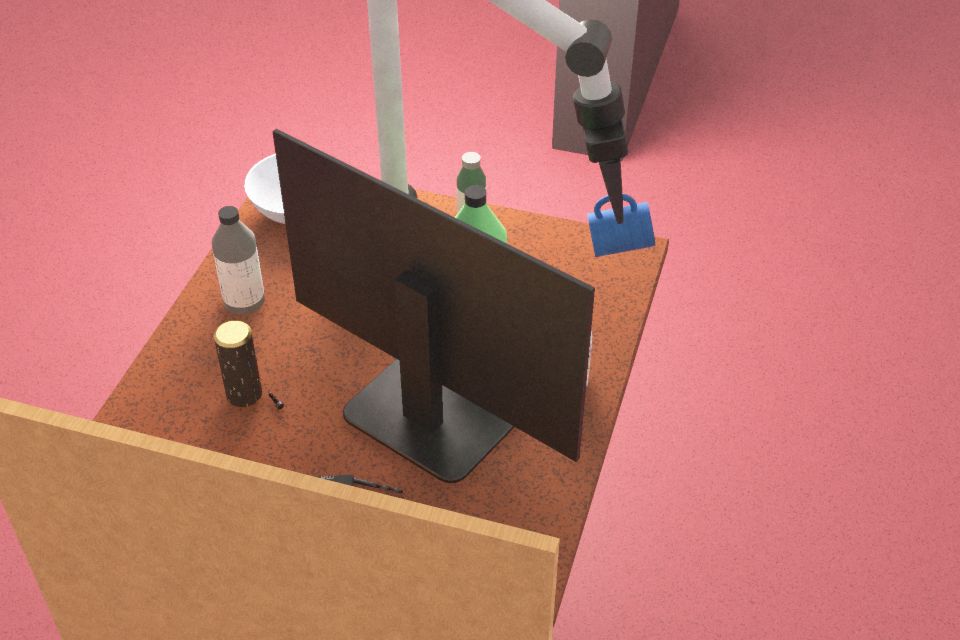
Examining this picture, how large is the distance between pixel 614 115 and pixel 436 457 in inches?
21.30

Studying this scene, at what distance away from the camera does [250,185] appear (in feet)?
7.008

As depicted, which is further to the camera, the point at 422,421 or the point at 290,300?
the point at 290,300

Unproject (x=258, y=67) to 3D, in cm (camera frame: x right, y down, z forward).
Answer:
(-64.1, -73.1, 363.0)

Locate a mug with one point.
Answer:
[622,233]

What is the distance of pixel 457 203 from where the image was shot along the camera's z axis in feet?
6.885

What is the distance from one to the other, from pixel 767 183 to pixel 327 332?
1671mm

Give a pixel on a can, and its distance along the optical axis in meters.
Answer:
[238,363], 1.774 meters

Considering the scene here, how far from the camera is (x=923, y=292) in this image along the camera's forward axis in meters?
2.961

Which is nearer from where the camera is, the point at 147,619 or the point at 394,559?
the point at 394,559

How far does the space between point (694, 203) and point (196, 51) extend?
5.076 feet

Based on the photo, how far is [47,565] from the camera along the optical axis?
1.746 metres

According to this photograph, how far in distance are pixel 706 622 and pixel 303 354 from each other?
3.116ft

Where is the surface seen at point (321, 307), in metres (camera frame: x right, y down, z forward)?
(-0.233, -0.018, 1.840)

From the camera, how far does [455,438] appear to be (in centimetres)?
178.9

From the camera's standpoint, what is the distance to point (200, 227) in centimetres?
312.5

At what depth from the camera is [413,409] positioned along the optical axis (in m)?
1.790

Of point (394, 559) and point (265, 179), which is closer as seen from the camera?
point (394, 559)

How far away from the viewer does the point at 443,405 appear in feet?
6.016
